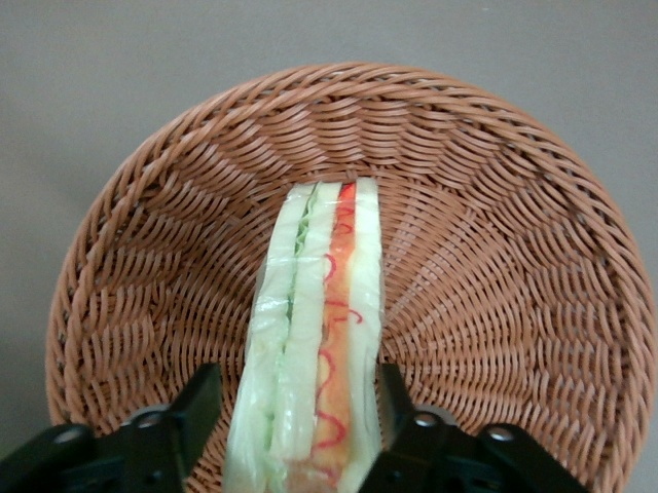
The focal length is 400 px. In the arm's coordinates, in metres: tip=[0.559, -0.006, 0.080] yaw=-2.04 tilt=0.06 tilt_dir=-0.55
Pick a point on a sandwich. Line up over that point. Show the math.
Sandwich: at (314, 350)
Going straight down, the gripper lands at: (302, 379)
Gap right in the picture ≈ 0.007 m
Gap up in the picture ≈ 0.020 m
Picture right, in the arm's axes = (cos(yaw), sin(yaw)) = (cos(-2.04), sin(-2.04)) = (-0.452, -0.892)
Picture up, in the arm's axes = (-sin(yaw), cos(yaw)) = (0.892, -0.452)
Move = gap right * picture right + gap up * picture up = 0.007 * (-0.452, -0.892) + 0.020 * (0.892, -0.452) = (0.015, -0.015) m
New position = tip + move = (0.559, -0.006) + (0.015, -0.015) = (0.574, -0.021) m
Distance to move = sqrt(0.015^2 + (-0.015)^2) = 0.021 m
Lined up to begin with (within 0.02 m)? 0.021 >= 0.02, so no
